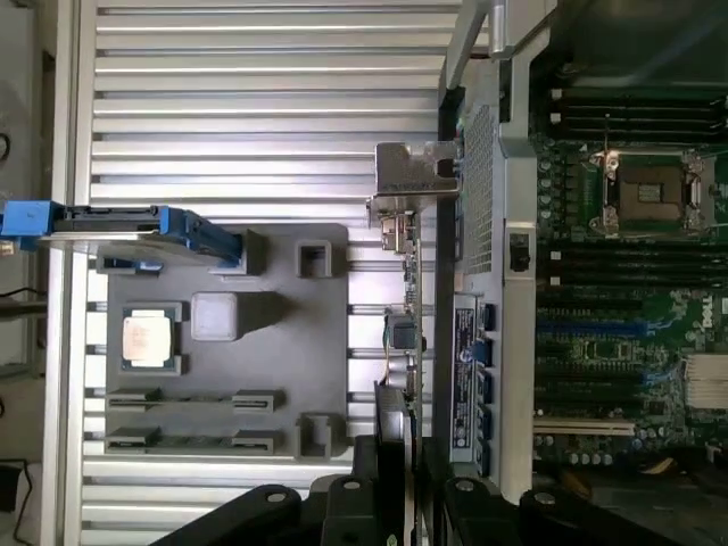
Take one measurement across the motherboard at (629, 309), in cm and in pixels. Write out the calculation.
Real span ≈ 31.6 cm
Endpoints: (629, 92), (629, 463)
Span in the image = 463 − 92 = 371 px
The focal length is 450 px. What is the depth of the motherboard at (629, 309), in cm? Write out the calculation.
Distance = focal length × real span ÷ span in the image = 450 × 31.6 ÷ 371 = 38.3 cm
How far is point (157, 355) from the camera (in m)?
0.386
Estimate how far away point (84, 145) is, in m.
0.417
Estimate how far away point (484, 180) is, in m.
0.282
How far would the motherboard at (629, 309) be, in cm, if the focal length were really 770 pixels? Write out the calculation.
Distance = focal length × real span ÷ span in the image = 770 × 31.6 ÷ 371 = 65.6 cm
